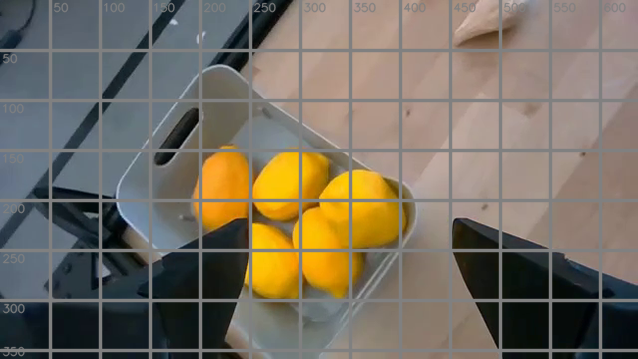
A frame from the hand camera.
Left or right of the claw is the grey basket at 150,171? left
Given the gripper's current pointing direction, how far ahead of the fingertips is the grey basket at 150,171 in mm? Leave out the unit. 149
